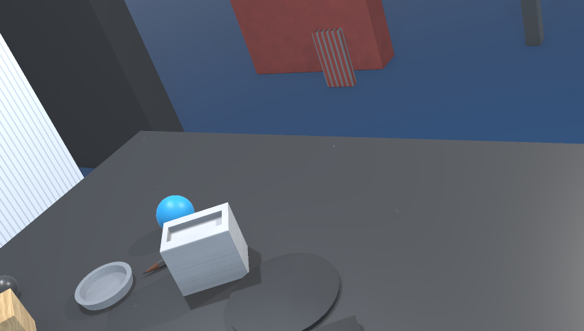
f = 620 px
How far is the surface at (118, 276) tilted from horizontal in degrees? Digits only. 0
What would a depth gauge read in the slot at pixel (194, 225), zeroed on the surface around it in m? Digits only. 0.006
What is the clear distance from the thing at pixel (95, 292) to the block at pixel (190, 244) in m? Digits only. 0.053
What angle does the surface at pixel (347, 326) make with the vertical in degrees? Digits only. 90
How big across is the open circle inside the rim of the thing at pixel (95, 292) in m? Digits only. 0.049
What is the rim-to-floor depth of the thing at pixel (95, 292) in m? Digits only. 0.008
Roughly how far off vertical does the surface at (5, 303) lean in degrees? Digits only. 90
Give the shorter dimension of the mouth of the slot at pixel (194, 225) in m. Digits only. 0.022
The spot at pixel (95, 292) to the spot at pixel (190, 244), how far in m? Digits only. 0.138
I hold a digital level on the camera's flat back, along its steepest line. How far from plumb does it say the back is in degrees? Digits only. 30
